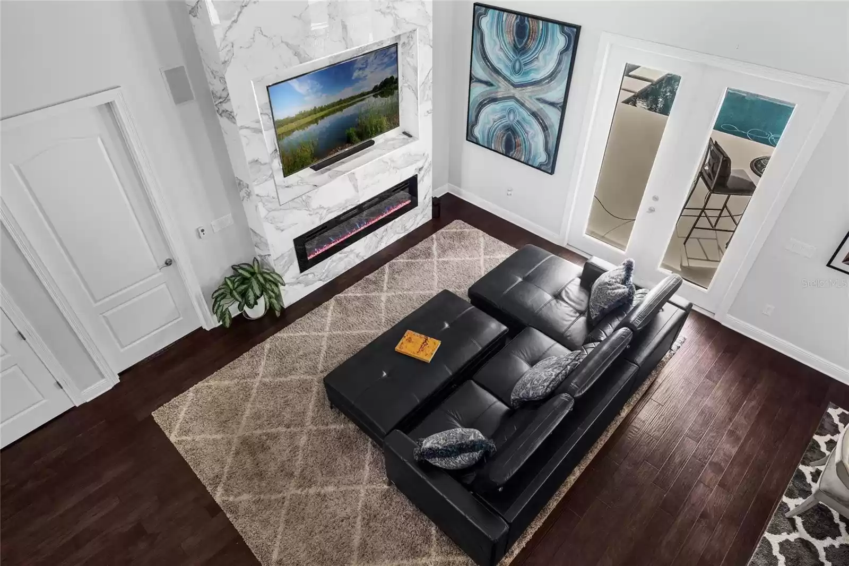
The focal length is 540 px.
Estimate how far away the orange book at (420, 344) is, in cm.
440.6
